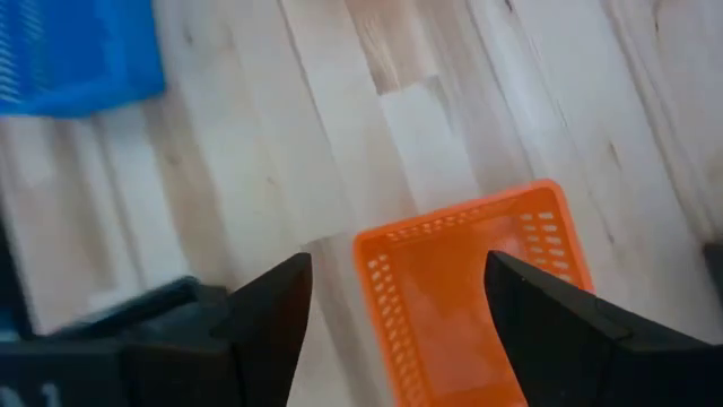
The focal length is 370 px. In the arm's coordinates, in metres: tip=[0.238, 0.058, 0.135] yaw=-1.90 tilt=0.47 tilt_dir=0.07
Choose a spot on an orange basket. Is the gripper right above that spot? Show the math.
Orange basket: pixel (420, 256)
Where the gripper would land: (422, 249)
Offset right in the picture ≈ -0.002 m
Offset up in the picture ≈ -0.005 m
Picture right, in the arm's axes = (cos(yaw), sin(yaw)) = (cos(-1.90), sin(-1.90)) = (-0.323, -0.946)
Picture up, in the arm's axes = (-sin(yaw), cos(yaw)) = (0.946, -0.323)
Move = offset right × picture right + offset up × picture up = -0.002 × (-0.323, -0.946) + (-0.005) × (0.946, -0.323) = (-0.004, 0.004) m
New position = tip + move = (0.238, 0.058) + (-0.004, 0.004) = (0.234, 0.062) m
Length of the move = √((-0.004)² + 0.004²) = 0.006 m
Lined up (within 0.02 m)? 0.006 < 0.02, so yes
